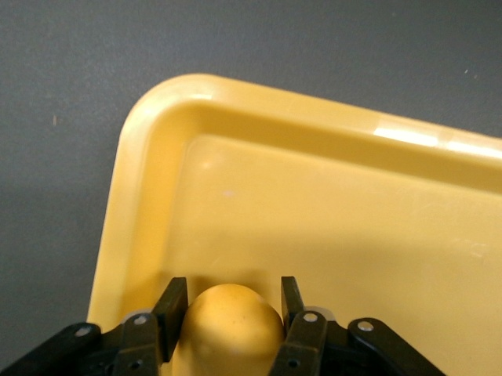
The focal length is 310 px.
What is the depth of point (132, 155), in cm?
14.1
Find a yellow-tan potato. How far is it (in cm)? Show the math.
Pixel: (234, 323)
Edge pixels: (182, 329), (282, 329)
Apparent size = 282 - 182 = 100 px
True size ≈ 4.3 cm
Distance from the camera = focal length × true size / apparent size = 310 × 4.3 / 100 = 13.3 cm
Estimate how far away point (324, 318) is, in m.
0.116
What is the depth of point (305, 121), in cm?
14.7
